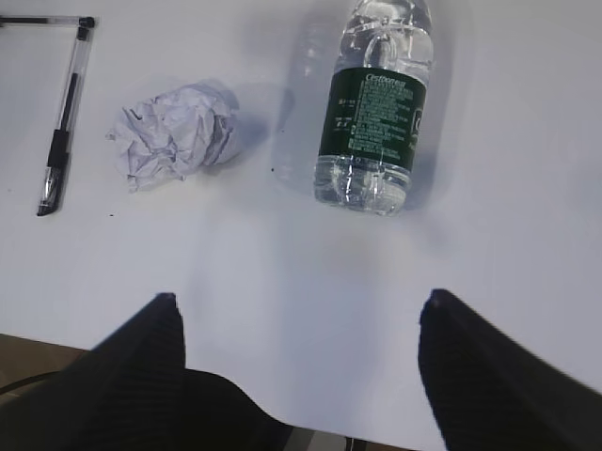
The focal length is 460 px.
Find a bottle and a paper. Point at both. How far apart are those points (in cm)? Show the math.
Bottle: pixel (376, 113), depth ≈ 26.8 cm
Paper: pixel (175, 136), depth ≈ 28.9 cm
Difference in the image plane ≈ 12.3 cm
Depth difference = 28.9 - 26.8 = 2.1 cm
Straight-line distance = sqrt(difference in the image plane^2 + depth difference^2) = sqrt(12.3^2 + 2.1^2) = 12.5 cm
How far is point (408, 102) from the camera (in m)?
0.27
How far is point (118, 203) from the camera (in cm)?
35.4
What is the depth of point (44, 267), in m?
0.36
